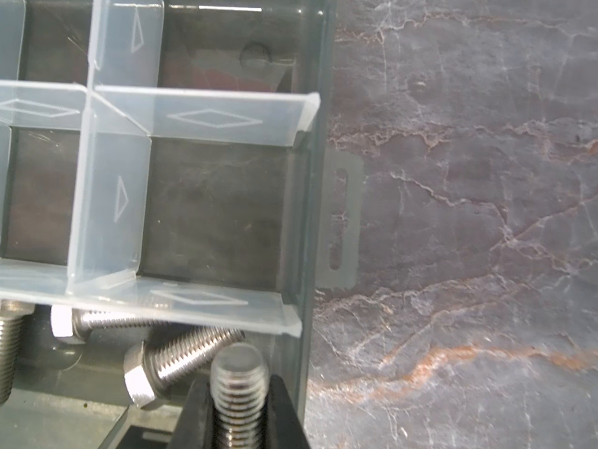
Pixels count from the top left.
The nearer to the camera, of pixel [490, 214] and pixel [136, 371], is pixel [136, 371].
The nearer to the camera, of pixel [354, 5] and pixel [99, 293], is pixel [99, 293].
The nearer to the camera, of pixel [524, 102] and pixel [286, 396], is pixel [286, 396].
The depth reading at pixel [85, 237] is 9 cm.
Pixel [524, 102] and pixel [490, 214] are 5 cm apart.
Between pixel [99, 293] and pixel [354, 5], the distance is 16 cm.
